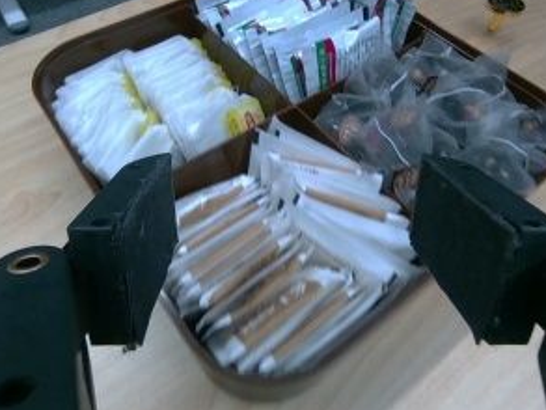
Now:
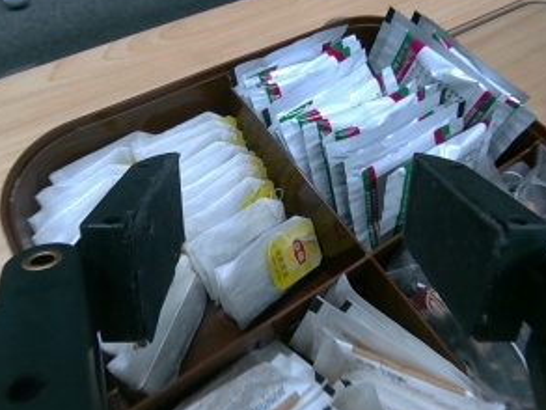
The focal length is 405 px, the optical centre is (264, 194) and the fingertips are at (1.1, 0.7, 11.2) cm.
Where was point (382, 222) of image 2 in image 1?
[309, 92]
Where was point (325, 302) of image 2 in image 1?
[261, 132]
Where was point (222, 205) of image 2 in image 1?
[190, 91]
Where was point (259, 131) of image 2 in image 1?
[219, 47]
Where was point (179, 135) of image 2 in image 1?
[157, 50]
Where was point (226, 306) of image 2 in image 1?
[194, 153]
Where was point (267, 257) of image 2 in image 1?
[225, 123]
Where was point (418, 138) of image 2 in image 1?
[333, 34]
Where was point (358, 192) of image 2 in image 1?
[289, 74]
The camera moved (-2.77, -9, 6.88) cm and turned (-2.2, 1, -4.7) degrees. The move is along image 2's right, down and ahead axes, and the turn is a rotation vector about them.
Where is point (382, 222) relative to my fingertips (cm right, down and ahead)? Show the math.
In image 1: (309, 92)
Lens distortion: small
With the camera's turn undone = (309, 92) rotated by (2.2, -1, 4.7) degrees = (311, 79)
Shift in y = 79 - 222 = -143 px
Pixels from centre = 79 - 194 = -115 px
Depth = (focal length * move down - pixels from centre * move ahead) / shift = (405 * (-9) - (-115) * 6.88) / (-143) = (-3645 - (-791.2)) / (-143) = -2853.8 / (-143) = 20.0 cm
Right of the camera = (x - centre x) * depth / focal length = (382 - 264) * 20.0 / 405 = 5.8 cm
Down from the camera = (y - centre y) * depth / focal length = (222 - 194) * 20.0 / 405 = 1.4 cm
Offset = (right, down, depth) - fingertips = (5.8, 1.4, 20.0) - (1.1, 0.7, 11.2) = (4.7, 0.7, 8.8) cm
If I closed now, would that point be between the fingertips? no
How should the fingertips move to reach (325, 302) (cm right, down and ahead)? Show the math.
In image 1: (261, 132)
Lens distortion: small
With the camera's turn undone = (261, 132) rotated by (2.2, -1, 4.7) degrees = (260, 116)
Shift in y = 116 - 302 = -186 px
Pixels from centre = 116 - 194 = -78 px
Depth = (focal length * move down - pixels from centre * move ahead) / shift = (405 * (-9) - (-78) * 6.88) / (-186) = (-3645 - (-536.64)) / (-186) = -3108.36 / (-186) = 16.7 cm
Right of the camera = (x - centre x) * depth / focal length = (325 - 264) * 16.7 / 405 = 2.5 cm
Down from the camera = (y - centre y) * depth / focal length = (302 - 194) * 16.7 / 405 = 4.5 cm
Offset = (right, down, depth) - fingertips = (2.5, 4.5, 16.7) - (1.1, 0.7, 11.2) = (1.4, 3.8, 5.5) cm
If I closed now, would that point be between the fingertips? no
